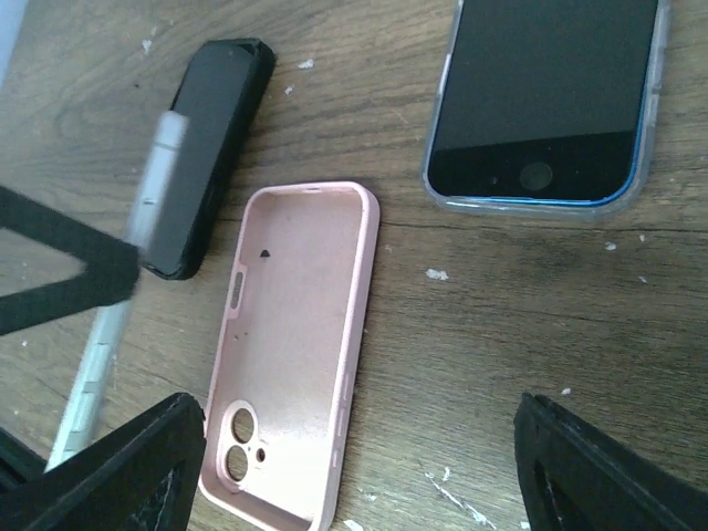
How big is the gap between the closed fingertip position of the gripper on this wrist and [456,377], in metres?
0.075

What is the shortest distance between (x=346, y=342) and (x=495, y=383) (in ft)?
0.196

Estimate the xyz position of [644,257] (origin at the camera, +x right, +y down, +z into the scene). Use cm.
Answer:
(9.3, -0.3, 13.6)

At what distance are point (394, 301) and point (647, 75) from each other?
0.382 ft

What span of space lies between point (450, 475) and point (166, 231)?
0.206m

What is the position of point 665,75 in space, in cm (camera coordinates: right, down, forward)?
(10.5, -6.4, 14.3)

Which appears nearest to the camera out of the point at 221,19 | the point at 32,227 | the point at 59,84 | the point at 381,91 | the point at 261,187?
the point at 32,227

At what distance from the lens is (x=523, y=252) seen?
0.156m

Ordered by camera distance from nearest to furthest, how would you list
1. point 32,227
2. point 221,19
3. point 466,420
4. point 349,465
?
1. point 32,227
2. point 466,420
3. point 349,465
4. point 221,19

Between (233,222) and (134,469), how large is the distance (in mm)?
190

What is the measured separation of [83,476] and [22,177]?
0.507 metres

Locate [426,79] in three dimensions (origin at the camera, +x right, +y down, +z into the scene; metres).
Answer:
(0.034, -0.085, 0.196)

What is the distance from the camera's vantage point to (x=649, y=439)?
12.5cm

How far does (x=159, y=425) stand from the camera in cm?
7.7

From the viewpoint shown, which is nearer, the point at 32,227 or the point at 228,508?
the point at 32,227

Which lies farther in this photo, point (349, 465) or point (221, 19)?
point (221, 19)

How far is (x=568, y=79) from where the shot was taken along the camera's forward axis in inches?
5.88

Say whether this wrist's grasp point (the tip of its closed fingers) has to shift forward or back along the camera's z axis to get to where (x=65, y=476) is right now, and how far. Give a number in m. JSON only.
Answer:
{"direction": "back", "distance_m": 0.036}

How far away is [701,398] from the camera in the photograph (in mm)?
121

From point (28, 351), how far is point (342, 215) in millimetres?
318

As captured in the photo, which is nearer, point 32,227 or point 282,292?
point 32,227

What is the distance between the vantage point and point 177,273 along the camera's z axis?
0.248 m

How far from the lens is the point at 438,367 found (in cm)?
16.4

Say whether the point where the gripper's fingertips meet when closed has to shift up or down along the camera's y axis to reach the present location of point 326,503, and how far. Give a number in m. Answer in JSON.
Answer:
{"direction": "down", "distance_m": 0.060}

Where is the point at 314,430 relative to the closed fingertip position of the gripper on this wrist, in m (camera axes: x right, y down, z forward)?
(-0.018, 0.037, 0.090)

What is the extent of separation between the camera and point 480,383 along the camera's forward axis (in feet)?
0.508

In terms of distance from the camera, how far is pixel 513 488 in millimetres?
142
